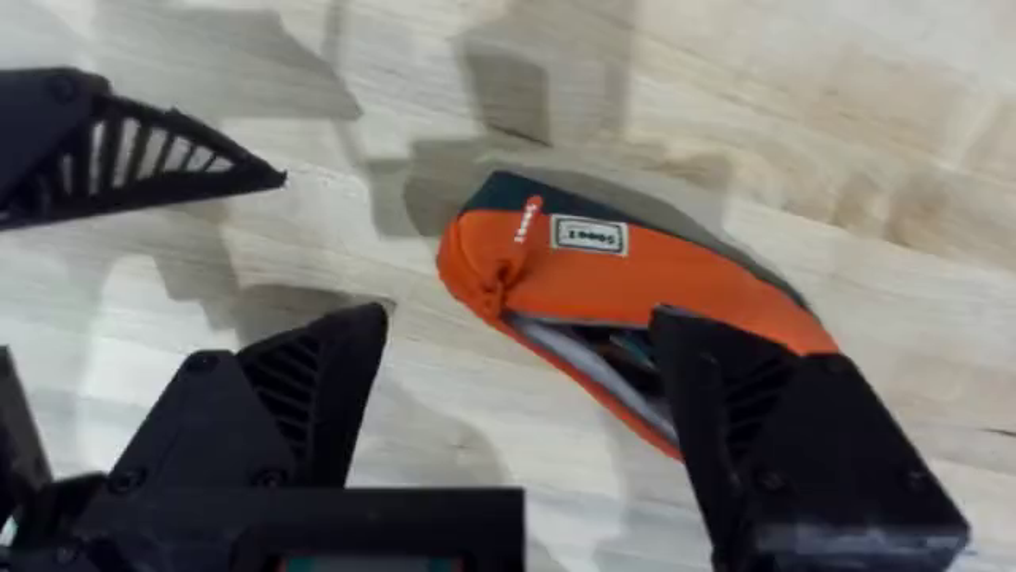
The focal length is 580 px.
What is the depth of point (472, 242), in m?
0.270
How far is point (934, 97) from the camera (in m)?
0.299
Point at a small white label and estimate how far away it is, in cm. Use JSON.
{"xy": [591, 235], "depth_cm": 27.7}
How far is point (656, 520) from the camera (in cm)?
42.5
